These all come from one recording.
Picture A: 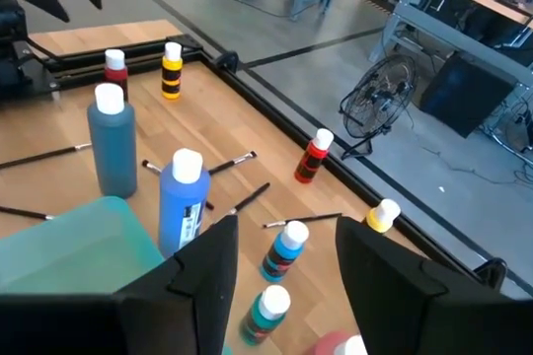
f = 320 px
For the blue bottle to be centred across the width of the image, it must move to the right.
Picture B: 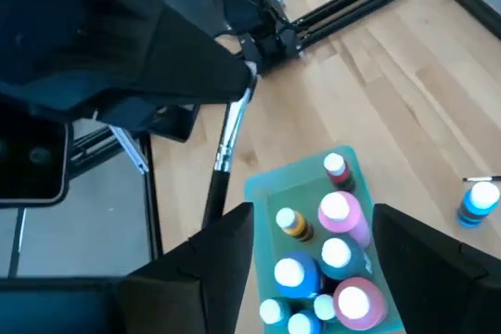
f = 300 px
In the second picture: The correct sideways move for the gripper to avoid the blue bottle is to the left.
